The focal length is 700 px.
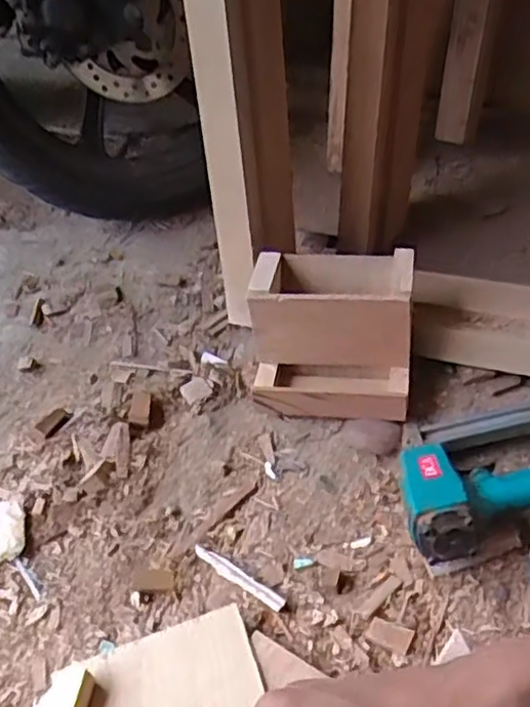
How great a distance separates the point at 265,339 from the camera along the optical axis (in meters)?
0.786

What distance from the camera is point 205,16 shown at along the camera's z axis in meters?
0.720

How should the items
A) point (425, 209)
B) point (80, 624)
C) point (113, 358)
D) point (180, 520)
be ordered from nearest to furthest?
point (80, 624), point (180, 520), point (113, 358), point (425, 209)

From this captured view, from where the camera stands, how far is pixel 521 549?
2.034ft

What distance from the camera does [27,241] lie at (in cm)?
109.5

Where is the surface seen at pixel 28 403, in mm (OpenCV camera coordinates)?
(-280, 62, 870)

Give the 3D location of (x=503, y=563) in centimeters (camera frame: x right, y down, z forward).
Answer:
(21.9, 19.3, 61.6)

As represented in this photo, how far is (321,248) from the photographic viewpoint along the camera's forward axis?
100.7cm

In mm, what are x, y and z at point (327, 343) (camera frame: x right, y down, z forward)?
(70, -9, 770)

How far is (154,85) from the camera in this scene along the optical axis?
106.5 cm

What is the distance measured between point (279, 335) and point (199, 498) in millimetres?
195

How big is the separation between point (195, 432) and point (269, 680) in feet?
1.014

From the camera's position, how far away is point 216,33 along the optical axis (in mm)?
723

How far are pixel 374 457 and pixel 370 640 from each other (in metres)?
0.197

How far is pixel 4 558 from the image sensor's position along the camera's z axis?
701 mm

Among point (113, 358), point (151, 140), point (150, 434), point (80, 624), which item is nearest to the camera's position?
point (80, 624)

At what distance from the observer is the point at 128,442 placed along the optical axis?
786 millimetres

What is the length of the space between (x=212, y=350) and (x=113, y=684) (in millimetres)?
426

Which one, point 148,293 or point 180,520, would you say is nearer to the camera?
point 180,520

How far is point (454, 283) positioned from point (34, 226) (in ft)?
2.132

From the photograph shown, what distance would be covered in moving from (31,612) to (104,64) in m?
0.706

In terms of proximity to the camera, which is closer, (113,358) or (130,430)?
(130,430)

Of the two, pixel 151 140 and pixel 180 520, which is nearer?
pixel 180 520
